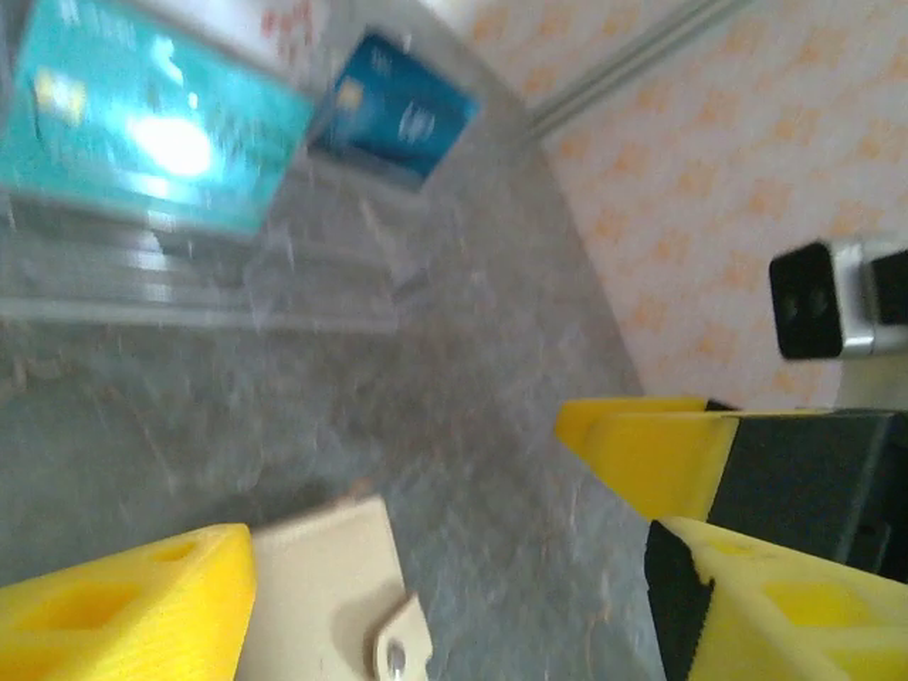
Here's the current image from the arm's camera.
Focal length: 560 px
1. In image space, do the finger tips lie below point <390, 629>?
no
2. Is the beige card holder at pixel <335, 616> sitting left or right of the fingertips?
left
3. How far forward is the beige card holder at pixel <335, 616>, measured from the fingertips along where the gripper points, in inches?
2.0 in
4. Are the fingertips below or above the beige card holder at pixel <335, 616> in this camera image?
above
